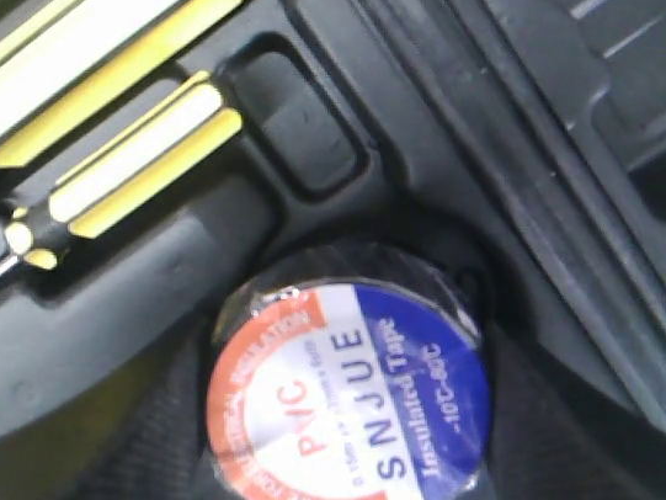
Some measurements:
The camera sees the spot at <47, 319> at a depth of 125 mm.
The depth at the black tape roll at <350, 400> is 107 mm.
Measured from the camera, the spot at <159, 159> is 116 mm away.
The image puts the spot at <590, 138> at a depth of 111 mm.
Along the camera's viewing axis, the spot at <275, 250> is 124 mm out.
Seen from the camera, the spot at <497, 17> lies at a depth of 107 mm.
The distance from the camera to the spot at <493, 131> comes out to 112 mm.
